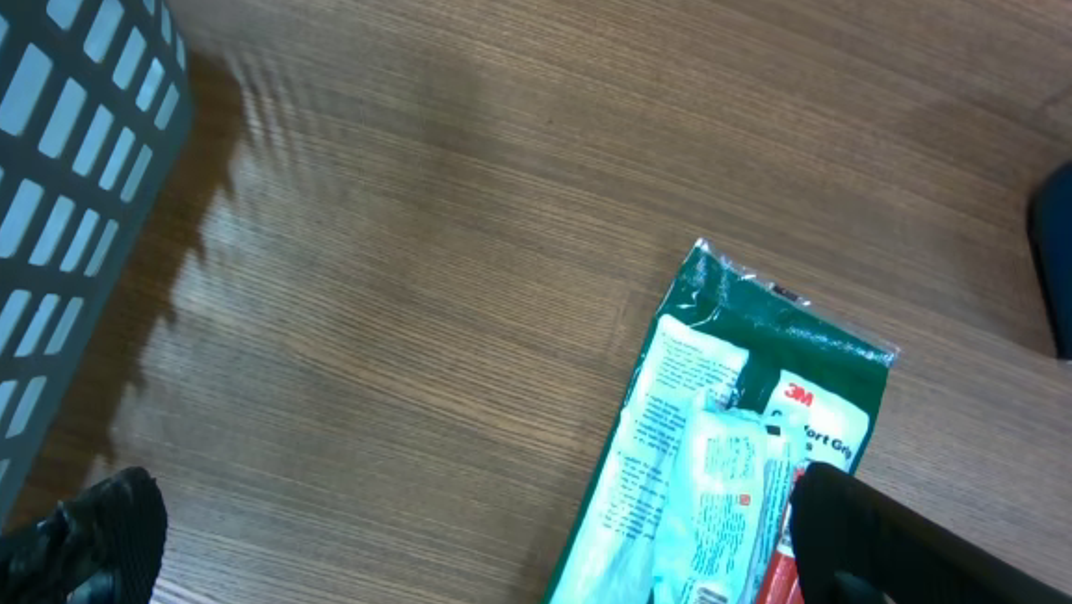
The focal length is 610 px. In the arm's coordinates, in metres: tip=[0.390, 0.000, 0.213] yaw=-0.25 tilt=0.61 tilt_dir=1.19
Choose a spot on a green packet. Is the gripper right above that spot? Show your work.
Green packet: pixel (744, 350)
Spot straight below the gripper: (437, 413)
Offset right in the picture ≈ 0.164 m
Offset up in the picture ≈ 0.036 m
Picture right, in the arm's axes = (cos(yaw), sin(yaw)) = (cos(-0.25), sin(-0.25)) = (0.969, -0.247)
Picture up, in the arm's axes = (-sin(yaw), cos(yaw)) = (0.247, 0.969)
Move = offset right × picture right + offset up × picture up = 0.164 × (0.969, -0.247) + 0.036 × (0.247, 0.969) = (0.168, -0.006) m
New position = tip + move = (0.390, 0.000) + (0.168, -0.006) = (0.558, -0.006) m
Distance to move = √(0.168² + (-0.006)²) = 0.168 m
Lined up (within 0.02 m)? 0.168 ≥ 0.02, so no
